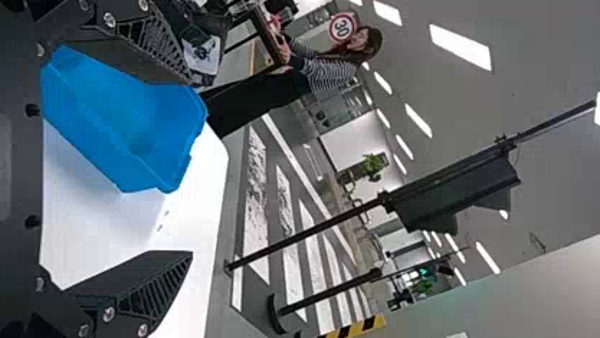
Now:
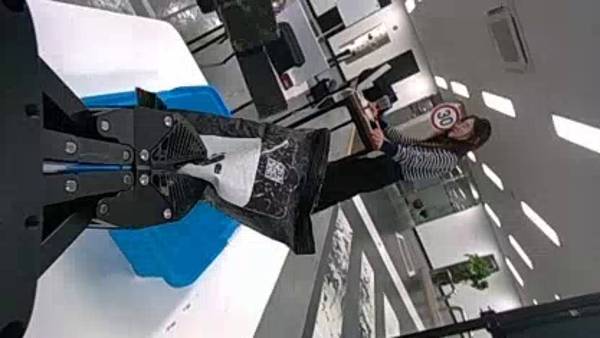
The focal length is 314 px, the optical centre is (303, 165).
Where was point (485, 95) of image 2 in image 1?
[376, 4]
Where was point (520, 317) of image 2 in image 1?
[404, 191]
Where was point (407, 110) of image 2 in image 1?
[305, 20]
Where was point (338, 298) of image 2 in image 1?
[261, 208]
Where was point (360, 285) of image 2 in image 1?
[278, 194]
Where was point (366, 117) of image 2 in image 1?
[271, 31]
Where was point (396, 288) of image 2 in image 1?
[308, 192]
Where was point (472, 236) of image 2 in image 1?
[367, 139]
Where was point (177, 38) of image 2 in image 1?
out of view
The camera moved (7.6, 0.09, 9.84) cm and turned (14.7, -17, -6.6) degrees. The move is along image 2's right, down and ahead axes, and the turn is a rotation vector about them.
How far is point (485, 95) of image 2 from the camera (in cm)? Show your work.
In image 1: (376, 4)
Lens distortion: small
Corrected for the turn = (376, 4) rotated by (-14.7, 17, 6.6) degrees = (487, 98)
Disparity in y = 98 − 95 = 3 px, too small to triangulate
Estimated depth ≈ 459.6 cm
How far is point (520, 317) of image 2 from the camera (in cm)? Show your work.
In image 1: (404, 191)
Lens distortion: small
Corrected for the turn = (404, 191) rotated by (-14.7, 17, 6.6) degrees = (524, 309)
Disparity in y = 309 − 317 = -8 px, too small to triangulate
Estimated depth ≈ 142.2 cm
